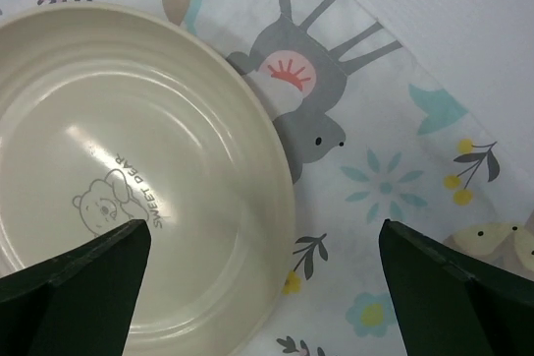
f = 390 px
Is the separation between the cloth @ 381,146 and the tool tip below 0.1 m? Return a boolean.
true

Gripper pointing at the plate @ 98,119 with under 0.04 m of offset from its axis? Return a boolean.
false

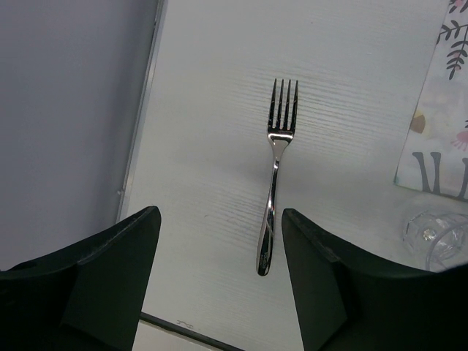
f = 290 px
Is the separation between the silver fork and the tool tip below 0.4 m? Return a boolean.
true

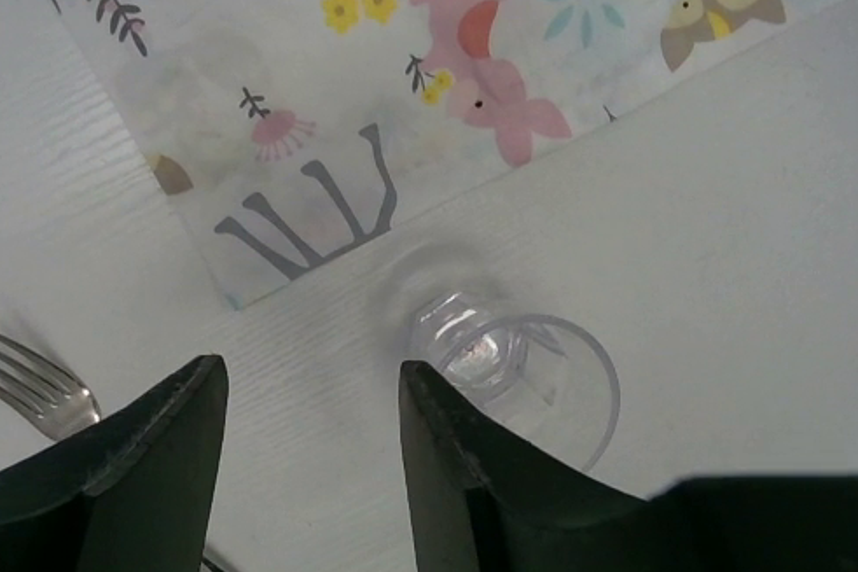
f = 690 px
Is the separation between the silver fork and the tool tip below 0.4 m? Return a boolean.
true

